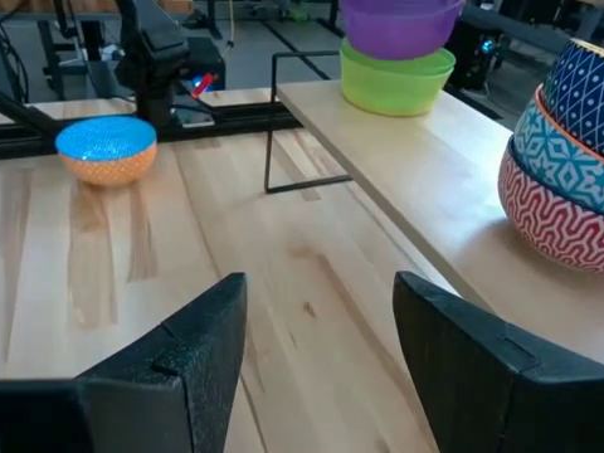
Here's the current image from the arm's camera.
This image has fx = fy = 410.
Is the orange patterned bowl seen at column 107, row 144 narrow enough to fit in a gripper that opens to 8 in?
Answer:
Yep.
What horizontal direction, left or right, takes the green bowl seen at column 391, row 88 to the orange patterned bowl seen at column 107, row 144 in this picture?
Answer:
Left.
